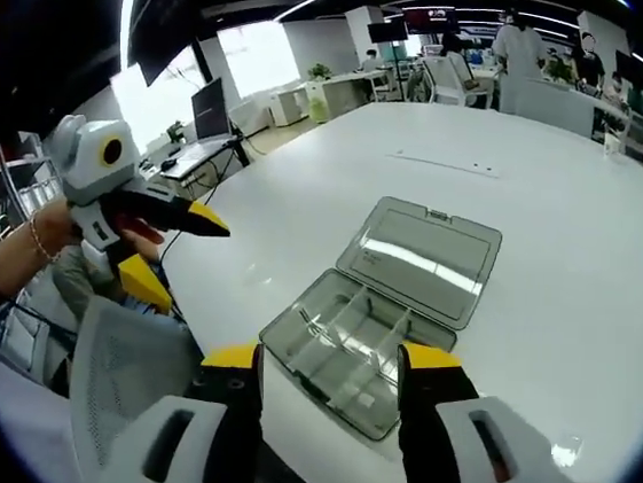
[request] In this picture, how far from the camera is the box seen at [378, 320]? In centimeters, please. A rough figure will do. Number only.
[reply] 26
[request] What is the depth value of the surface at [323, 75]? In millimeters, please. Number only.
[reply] 3699
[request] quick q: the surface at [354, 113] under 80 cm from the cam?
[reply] no
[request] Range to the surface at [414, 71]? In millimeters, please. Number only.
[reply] 3481
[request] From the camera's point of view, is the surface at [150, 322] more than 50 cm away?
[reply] no
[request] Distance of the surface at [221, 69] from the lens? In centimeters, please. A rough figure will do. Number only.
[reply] 350
